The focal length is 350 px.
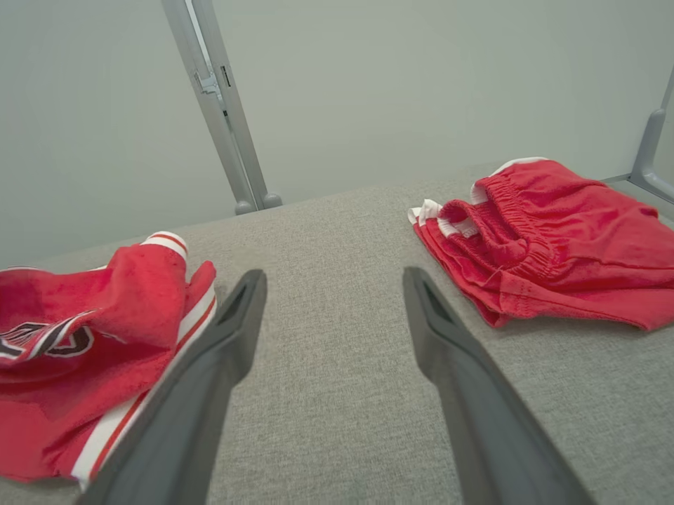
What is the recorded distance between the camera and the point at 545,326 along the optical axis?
223mm

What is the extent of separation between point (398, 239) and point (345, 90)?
1.357 ft

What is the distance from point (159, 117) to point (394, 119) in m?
0.424

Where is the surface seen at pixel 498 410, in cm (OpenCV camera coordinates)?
(3.0, 3.0, 6.5)

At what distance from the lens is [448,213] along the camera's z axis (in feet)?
0.952

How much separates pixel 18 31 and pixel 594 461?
0.786m

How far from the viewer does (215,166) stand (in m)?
0.653

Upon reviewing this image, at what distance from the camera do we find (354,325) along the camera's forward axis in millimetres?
241

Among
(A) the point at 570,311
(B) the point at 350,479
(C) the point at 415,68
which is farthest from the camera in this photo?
(C) the point at 415,68

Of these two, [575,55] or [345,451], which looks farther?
[575,55]

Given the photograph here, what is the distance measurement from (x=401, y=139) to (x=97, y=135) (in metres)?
0.556

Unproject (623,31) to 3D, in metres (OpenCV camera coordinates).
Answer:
(0.538, -0.417, 0.638)

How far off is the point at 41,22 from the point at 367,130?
541mm

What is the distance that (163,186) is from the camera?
2.147 ft

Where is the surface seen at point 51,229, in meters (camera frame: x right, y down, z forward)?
(-0.571, -0.046, 0.650)

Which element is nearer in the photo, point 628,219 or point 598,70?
point 628,219

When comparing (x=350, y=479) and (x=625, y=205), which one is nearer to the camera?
(x=350, y=479)

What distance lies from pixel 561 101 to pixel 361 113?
412 millimetres

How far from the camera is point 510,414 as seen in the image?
65 mm

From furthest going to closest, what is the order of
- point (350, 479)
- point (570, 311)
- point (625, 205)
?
point (625, 205), point (570, 311), point (350, 479)

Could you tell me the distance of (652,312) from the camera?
206 mm

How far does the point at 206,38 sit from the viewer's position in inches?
20.80

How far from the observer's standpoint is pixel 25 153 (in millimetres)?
559
